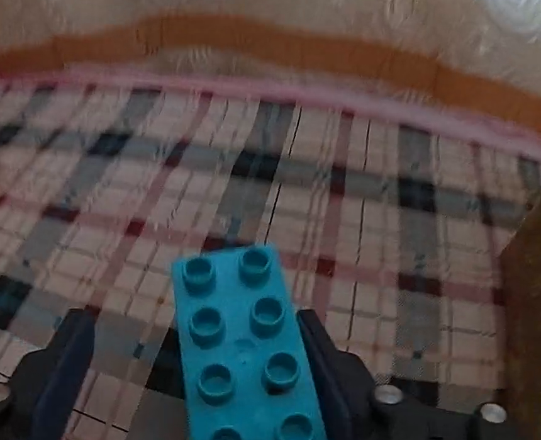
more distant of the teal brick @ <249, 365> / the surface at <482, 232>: surface at <482, 232>
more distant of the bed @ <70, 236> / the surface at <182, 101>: surface at <182, 101>
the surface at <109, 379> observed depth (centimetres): 11.9
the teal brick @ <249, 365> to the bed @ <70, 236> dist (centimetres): 11.5
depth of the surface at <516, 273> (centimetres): 14.6
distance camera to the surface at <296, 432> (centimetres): 7.7
